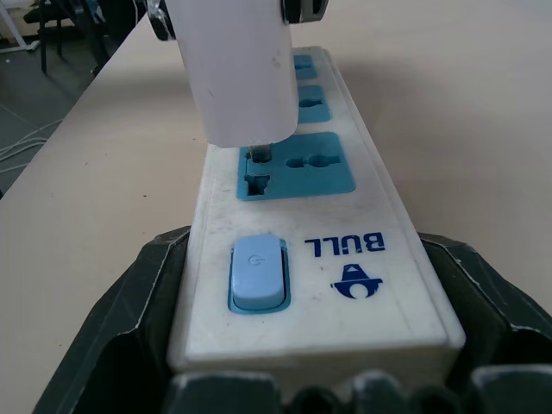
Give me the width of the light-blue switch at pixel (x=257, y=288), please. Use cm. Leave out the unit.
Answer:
1.0
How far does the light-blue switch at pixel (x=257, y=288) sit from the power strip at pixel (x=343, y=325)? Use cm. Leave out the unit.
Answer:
1.8
